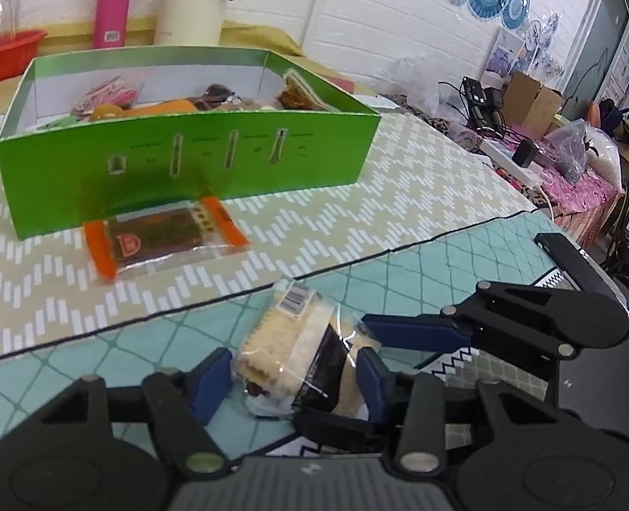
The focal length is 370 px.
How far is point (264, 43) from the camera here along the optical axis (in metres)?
0.723

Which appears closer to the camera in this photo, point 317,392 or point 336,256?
point 317,392

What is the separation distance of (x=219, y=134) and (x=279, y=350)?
0.140 metres

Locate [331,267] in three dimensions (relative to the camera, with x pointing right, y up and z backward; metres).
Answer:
(0.011, -0.008, -0.232)

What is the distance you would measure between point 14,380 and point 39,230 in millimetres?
101

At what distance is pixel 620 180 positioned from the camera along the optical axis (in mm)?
1422

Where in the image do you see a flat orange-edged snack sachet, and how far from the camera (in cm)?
(165, 238), 20.2 cm

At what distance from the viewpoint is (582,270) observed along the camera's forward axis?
1.102 feet

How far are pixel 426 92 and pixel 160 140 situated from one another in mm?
912

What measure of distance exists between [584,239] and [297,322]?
1656mm

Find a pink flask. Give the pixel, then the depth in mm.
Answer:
(113, 2), 455 mm

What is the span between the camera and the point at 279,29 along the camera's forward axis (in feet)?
2.460

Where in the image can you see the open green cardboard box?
(185,171)

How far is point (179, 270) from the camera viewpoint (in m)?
0.197

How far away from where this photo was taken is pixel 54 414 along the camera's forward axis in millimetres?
64

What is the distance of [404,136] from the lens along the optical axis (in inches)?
18.58

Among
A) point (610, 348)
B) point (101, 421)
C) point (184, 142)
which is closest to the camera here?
point (101, 421)

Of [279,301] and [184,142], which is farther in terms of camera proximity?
[184,142]

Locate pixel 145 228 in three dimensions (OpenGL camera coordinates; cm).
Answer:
(-10.0, 1.6, -20.2)

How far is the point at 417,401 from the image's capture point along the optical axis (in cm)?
8.3

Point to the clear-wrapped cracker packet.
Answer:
(303, 348)
